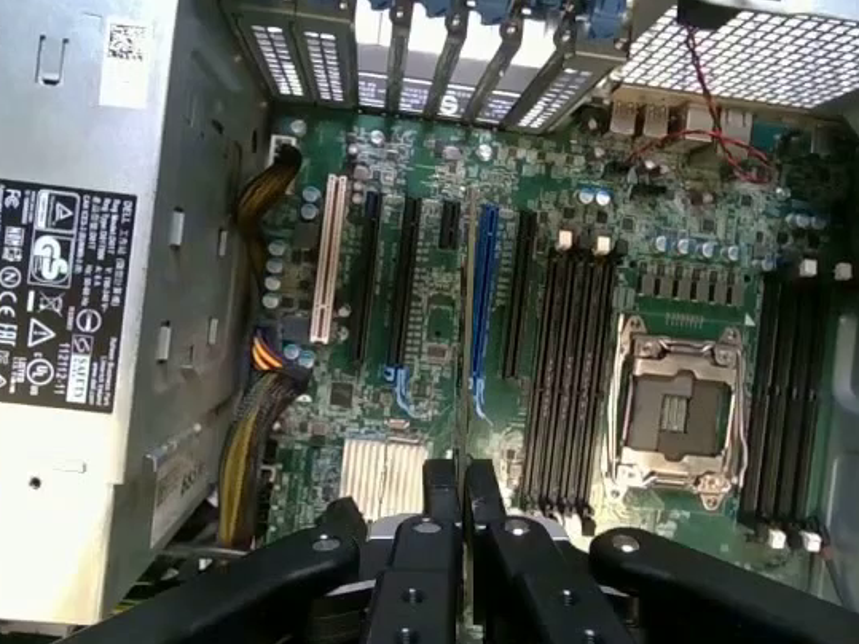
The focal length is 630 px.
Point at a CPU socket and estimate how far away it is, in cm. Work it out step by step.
Position in the image: (676, 432)
Opposite edges: (669, 487), (686, 339)
Span in pixels = sqrt((686 - 669)^2 + (487 - 339)^2) = 149 px
Physical span: about 8.1 cm
Depth = focal length * physical span / span in pixels = 630 * 8.1 / 149 = 34.2 cm
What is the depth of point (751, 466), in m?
0.342
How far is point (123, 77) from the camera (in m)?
0.181
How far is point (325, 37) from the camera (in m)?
0.240
